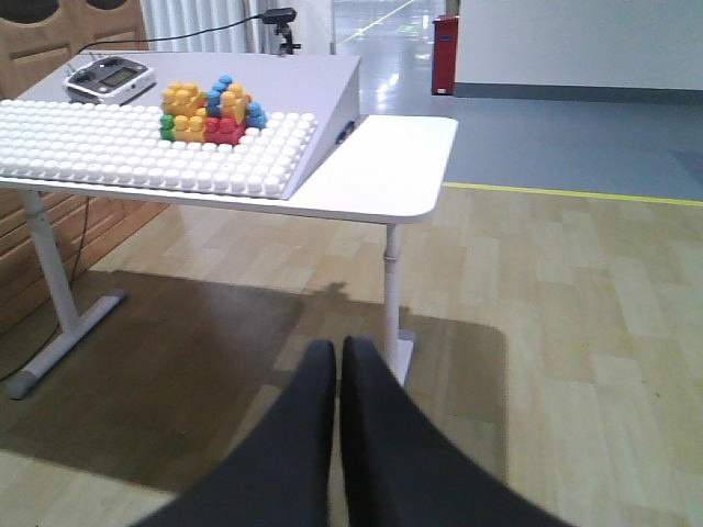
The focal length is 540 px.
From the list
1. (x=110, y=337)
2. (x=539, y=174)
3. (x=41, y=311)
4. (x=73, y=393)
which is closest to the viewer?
(x=73, y=393)

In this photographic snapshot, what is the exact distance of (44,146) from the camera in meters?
1.043

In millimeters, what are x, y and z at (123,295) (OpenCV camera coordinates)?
(-715, 180, 1808)

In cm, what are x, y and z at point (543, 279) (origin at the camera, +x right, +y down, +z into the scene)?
(70.9, 13.1, 189.4)

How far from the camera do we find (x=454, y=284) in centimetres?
187.9

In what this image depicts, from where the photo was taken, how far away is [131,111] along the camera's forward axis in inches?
43.82

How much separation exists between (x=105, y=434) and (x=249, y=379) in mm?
364

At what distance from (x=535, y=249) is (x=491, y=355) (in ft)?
2.277

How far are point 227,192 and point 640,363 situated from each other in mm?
1242

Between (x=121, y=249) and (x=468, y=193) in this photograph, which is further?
(x=468, y=193)

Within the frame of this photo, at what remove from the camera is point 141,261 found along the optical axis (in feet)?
6.751

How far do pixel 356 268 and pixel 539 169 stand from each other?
1.430m

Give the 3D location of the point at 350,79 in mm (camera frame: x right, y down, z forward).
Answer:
(26, -364, 1216)

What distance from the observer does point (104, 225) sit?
2.080m

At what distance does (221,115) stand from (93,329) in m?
0.992

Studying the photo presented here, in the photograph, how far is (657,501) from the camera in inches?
43.90

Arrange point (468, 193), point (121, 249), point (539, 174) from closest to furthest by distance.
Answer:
point (121, 249)
point (468, 193)
point (539, 174)

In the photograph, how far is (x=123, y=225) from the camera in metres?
2.189

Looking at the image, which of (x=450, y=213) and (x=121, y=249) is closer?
(x=121, y=249)

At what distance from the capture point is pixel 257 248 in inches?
84.30

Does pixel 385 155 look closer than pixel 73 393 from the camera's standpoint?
Yes

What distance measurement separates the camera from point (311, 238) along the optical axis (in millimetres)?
2217

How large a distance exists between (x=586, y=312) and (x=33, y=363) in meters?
1.626
